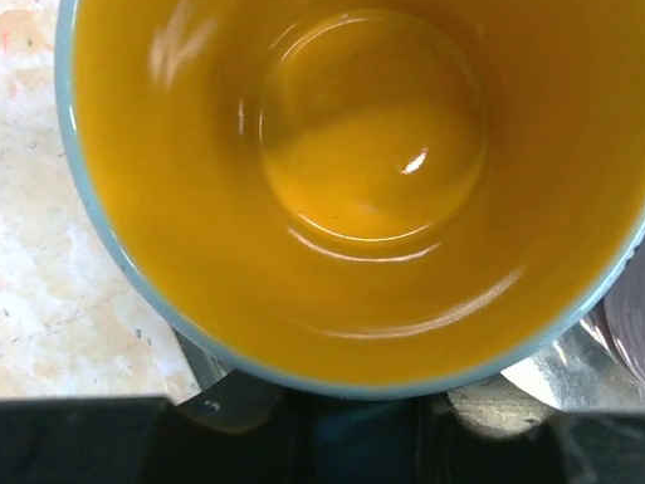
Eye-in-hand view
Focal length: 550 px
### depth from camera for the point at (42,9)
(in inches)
7.5

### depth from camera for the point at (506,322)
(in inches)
3.0

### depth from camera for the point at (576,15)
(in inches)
3.3

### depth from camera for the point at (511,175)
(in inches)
4.4

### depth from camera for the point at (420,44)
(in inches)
5.1

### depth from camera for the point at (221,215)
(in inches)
4.3

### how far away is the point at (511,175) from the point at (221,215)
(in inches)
2.4

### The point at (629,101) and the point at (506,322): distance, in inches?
1.5

